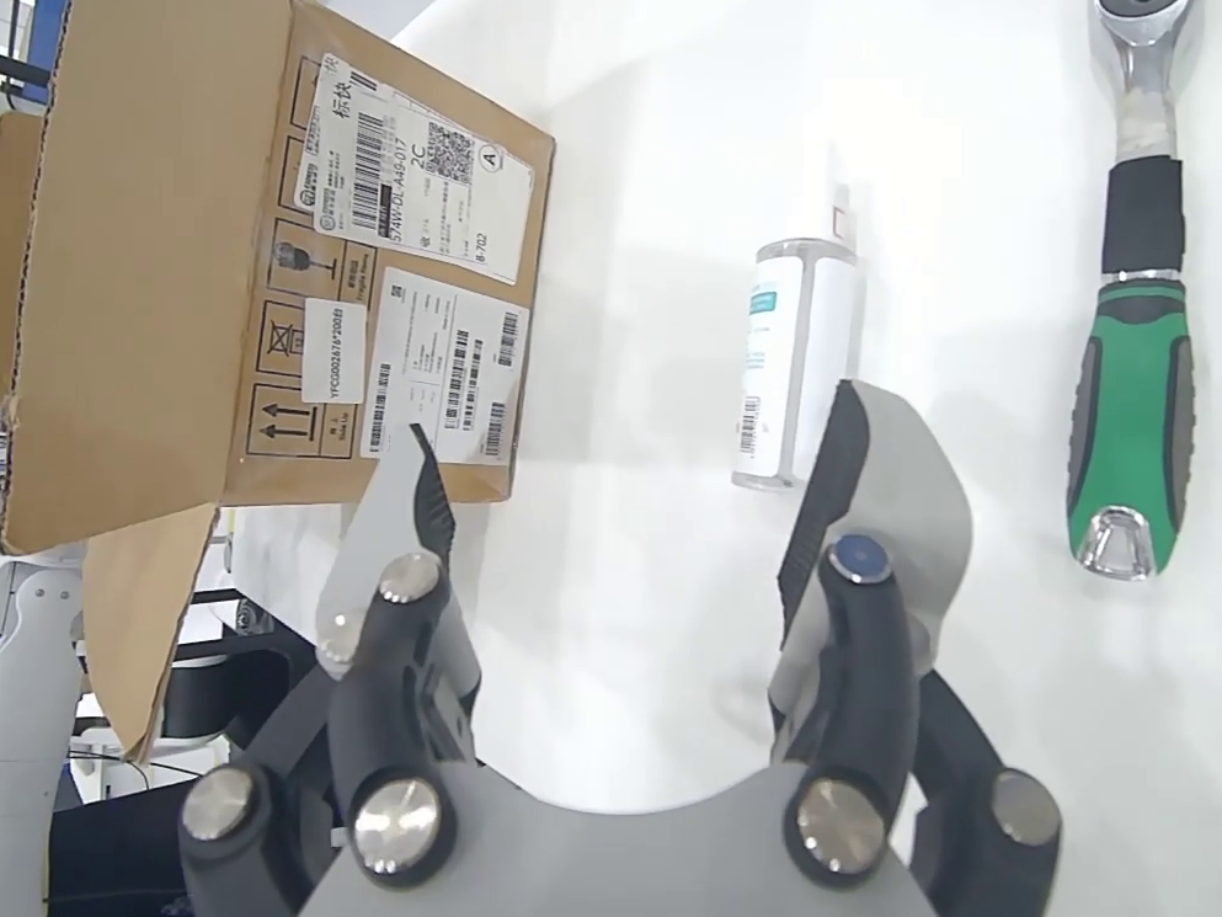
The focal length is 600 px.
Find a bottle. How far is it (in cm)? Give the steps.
Location: (805, 283)
Endpoints: (779, 488), (811, 235)
Size in pixels = √((811 − 779)² + (488 − 235)²) = 255 px
Real size ≈ 9.7 cm
Distance from the camera = focal length × real size / size in pixels = 600 × 9.7 / 255 = 22.8 cm
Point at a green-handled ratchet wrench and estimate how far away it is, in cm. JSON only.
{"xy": [1134, 400], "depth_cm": 16.3}
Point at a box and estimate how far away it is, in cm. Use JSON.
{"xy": [286, 238], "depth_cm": 26.8}
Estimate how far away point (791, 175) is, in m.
0.27
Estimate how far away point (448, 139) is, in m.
0.32
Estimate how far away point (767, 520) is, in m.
0.26
